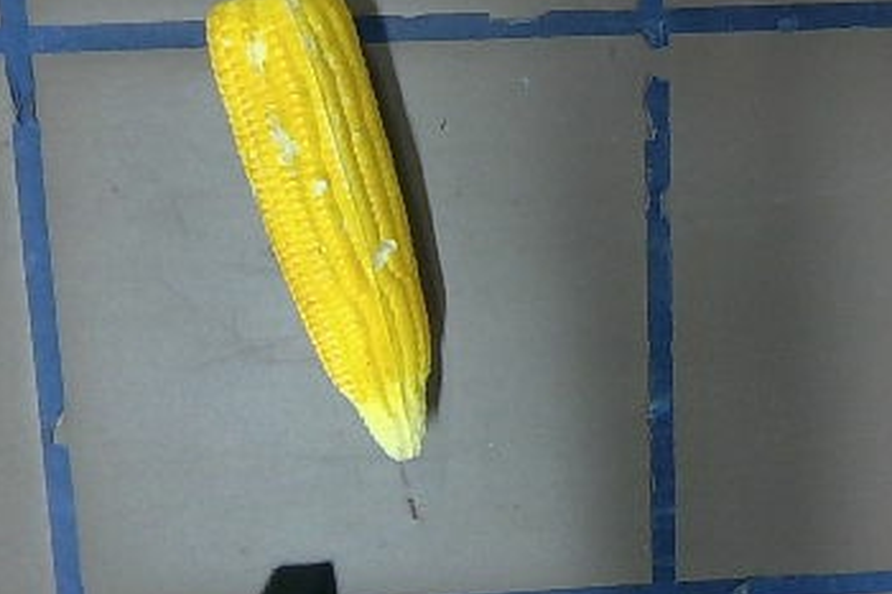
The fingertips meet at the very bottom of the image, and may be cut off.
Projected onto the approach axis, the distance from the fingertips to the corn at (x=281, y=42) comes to 9.8 in.
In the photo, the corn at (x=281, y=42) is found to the left of the gripper.
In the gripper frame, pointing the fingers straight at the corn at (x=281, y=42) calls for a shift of 4.7 in left and 2.9 in up.
